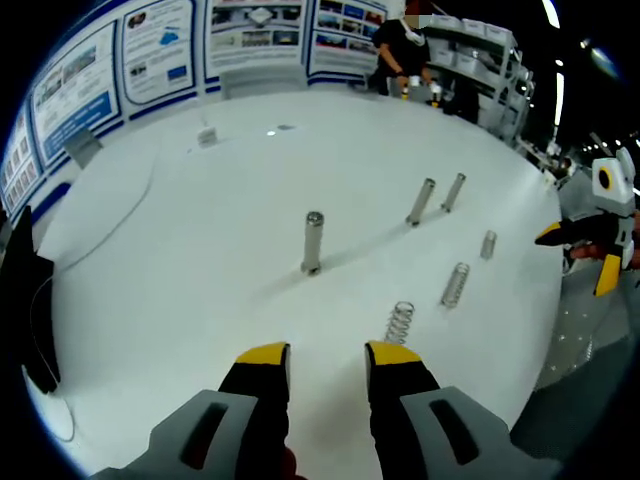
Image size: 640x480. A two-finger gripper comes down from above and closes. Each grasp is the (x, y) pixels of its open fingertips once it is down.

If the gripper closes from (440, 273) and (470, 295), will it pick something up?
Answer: Yes

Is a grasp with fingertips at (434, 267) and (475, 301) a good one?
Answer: Yes

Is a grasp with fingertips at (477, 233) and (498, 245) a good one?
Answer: Yes

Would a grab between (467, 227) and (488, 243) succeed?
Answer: No

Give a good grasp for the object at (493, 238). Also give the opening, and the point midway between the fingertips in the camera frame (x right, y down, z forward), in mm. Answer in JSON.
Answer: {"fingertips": [[476, 237], [498, 254]], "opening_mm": 39, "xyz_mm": [209, 2, 212]}

